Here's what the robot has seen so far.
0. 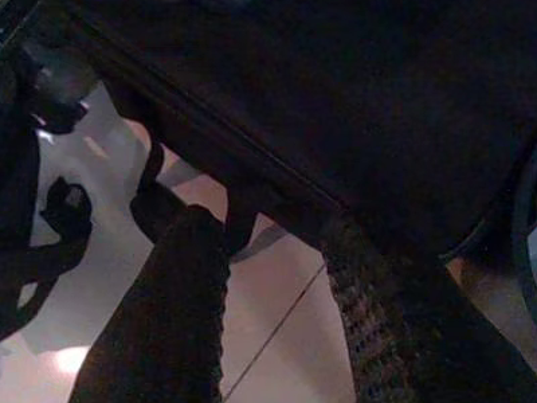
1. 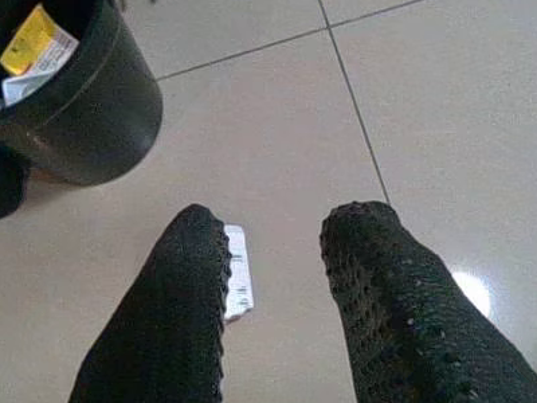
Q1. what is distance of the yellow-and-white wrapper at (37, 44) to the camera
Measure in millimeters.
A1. 644 millimeters

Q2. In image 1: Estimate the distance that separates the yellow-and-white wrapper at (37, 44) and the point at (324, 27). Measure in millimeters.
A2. 379 millimeters

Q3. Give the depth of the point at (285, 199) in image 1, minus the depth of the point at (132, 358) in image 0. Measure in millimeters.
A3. 625 millimeters

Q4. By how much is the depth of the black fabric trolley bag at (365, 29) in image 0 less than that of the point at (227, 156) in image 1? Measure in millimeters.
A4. 314 millimeters

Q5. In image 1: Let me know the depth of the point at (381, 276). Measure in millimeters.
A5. 74 millimeters

